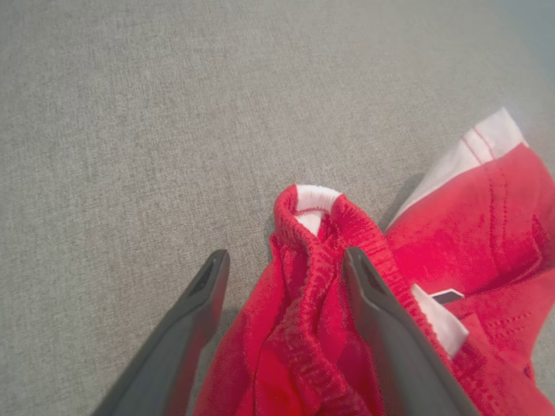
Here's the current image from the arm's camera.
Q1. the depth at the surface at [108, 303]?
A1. Approximately 0.118 m.

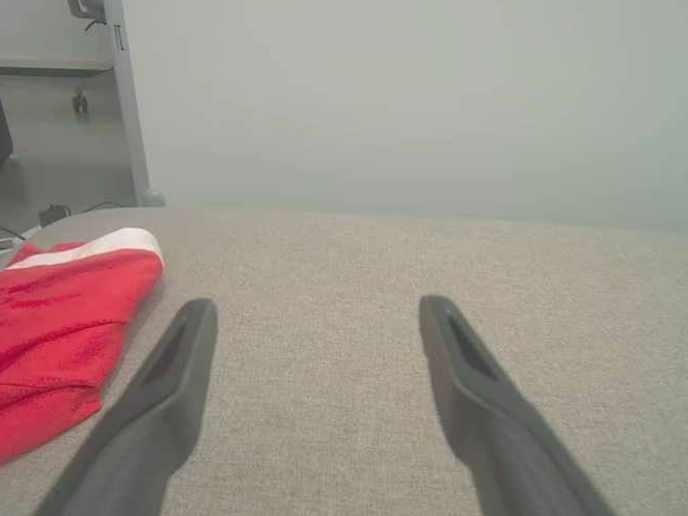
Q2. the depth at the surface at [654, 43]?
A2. Approximately 0.720 m.

